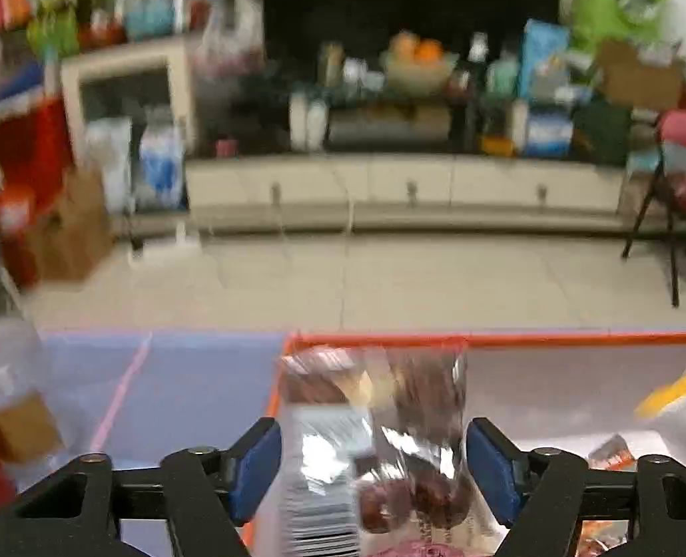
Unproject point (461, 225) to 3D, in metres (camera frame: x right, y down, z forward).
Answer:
(0.375, -0.171, 1.552)

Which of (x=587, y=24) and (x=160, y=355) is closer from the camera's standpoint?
(x=160, y=355)

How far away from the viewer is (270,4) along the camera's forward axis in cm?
149.9

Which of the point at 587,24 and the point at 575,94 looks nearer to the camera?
the point at 575,94

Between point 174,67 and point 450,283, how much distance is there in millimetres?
1074

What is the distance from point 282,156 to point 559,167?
2.727 ft

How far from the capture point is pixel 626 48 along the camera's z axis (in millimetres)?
1318

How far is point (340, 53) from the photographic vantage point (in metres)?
1.384

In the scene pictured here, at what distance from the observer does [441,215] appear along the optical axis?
148.3 centimetres

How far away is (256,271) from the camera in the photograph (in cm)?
140.0

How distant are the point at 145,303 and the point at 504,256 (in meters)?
1.042

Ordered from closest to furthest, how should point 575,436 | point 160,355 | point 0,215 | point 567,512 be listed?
1. point 567,512
2. point 575,436
3. point 160,355
4. point 0,215

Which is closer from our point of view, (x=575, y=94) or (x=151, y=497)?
(x=151, y=497)

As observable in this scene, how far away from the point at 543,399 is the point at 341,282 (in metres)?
1.042

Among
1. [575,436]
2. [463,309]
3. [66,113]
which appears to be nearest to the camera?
[575,436]

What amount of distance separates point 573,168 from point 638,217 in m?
0.251

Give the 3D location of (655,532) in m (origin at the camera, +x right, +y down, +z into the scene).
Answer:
(0.048, 0.039, 0.058)

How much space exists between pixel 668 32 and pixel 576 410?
2.064 m

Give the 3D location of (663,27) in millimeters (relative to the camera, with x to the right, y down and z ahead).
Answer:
(1300, -1082, 1559)

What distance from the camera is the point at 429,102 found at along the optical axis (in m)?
1.454

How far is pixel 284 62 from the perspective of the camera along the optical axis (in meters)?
1.586

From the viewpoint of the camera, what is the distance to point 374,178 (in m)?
1.451

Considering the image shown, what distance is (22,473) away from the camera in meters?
0.315
